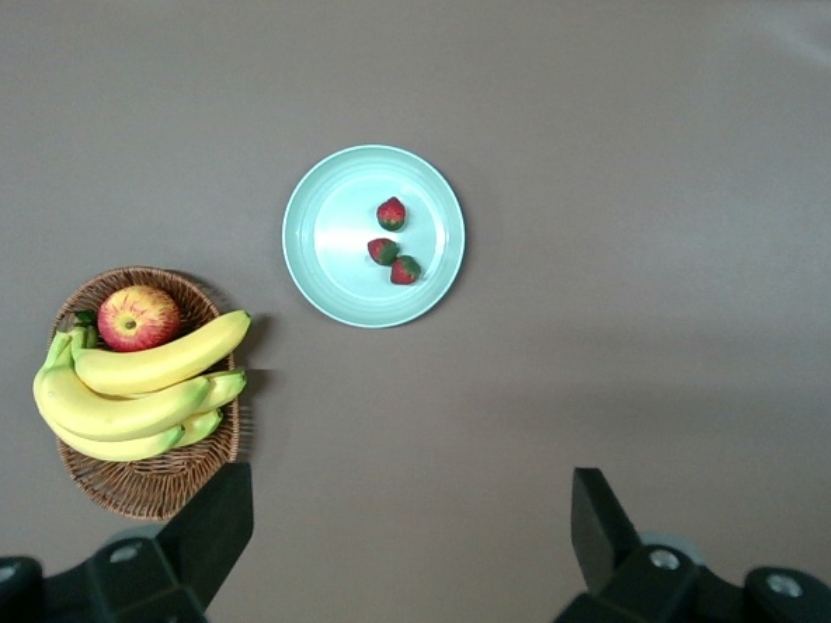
Query: I need to know whether the berries @ (392, 213) is less than 110 cm from the hand's fingertips. Answer in JSON.
Result: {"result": true}
